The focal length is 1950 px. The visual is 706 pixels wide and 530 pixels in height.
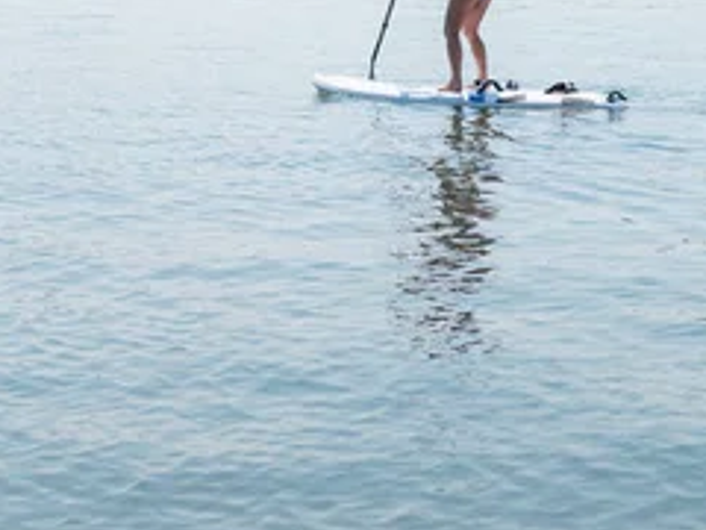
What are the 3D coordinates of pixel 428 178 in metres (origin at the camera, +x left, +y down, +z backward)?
(-0.93, -1.08, -24.21)

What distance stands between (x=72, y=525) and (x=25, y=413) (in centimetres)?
244

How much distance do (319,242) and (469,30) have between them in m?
10.1

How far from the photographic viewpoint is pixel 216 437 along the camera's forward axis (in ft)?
44.6

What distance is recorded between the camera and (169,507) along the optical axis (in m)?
12.2

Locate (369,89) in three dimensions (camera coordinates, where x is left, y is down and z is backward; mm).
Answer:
(-257, -2797, -31199)

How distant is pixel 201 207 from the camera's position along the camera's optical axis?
73.4 feet

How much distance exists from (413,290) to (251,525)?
6537mm

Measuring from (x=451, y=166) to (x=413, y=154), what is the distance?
3.82 ft

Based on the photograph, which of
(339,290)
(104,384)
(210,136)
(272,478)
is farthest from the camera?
(210,136)

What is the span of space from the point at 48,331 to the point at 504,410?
444 cm

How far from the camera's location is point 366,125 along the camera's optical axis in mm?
28891

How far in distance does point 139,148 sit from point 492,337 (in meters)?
11.3

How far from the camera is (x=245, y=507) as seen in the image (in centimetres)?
1216

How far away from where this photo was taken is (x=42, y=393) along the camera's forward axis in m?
14.8

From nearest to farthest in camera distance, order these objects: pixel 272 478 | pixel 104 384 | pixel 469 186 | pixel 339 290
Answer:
pixel 272 478 < pixel 104 384 < pixel 339 290 < pixel 469 186

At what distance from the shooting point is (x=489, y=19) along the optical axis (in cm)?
4838

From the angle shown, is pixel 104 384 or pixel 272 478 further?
pixel 104 384

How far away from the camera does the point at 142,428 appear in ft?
45.2

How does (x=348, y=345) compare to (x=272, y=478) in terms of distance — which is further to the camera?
(x=348, y=345)

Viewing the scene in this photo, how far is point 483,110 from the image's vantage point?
29.9m

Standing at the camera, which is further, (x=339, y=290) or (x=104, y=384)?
(x=339, y=290)

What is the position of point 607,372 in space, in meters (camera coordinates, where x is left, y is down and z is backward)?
(-1.98, 0.84, -15.18)
